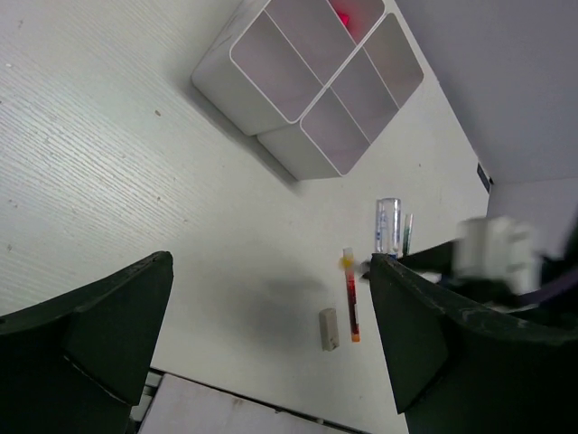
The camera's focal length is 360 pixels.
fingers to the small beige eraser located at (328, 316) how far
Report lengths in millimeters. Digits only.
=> 351
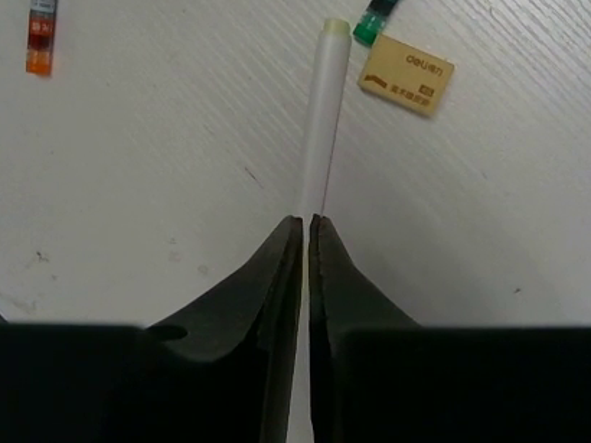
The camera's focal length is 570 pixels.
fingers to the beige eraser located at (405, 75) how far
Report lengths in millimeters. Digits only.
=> 94
